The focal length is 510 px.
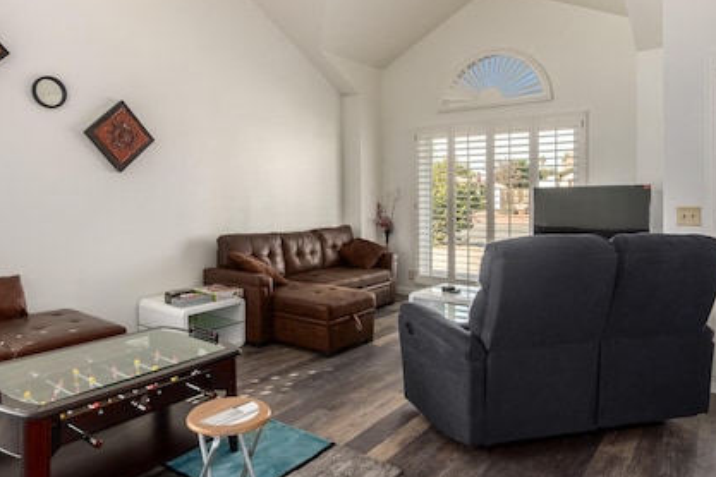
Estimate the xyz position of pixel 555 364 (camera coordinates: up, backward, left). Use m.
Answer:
(-0.62, -2.69, -0.98)

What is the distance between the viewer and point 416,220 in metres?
6.60

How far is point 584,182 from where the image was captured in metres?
5.46

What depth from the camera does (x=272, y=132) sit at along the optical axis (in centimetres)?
554

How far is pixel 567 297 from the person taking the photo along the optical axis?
8.22ft

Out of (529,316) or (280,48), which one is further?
(280,48)

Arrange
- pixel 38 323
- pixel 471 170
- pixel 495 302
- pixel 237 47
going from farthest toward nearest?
pixel 471 170 → pixel 237 47 → pixel 38 323 → pixel 495 302

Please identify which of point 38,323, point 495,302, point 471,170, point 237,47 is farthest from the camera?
point 471,170

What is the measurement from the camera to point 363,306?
4441 mm

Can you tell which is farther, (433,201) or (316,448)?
(433,201)

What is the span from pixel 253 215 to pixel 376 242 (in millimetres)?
1805

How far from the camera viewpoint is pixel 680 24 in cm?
338

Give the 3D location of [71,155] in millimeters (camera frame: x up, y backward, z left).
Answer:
(651, -3779, 2238)

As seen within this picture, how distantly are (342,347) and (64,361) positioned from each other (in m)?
2.25

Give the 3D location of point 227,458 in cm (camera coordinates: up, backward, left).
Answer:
(-108, -259, 65)

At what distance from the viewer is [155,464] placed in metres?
2.28

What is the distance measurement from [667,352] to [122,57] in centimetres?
437

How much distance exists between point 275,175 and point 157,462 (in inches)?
147

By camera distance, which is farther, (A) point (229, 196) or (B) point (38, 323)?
(A) point (229, 196)

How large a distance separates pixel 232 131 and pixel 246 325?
198cm

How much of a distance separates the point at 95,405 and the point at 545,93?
17.1ft

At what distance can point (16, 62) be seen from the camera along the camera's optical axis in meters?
3.42

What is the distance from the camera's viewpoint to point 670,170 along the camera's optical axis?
11.6 feet
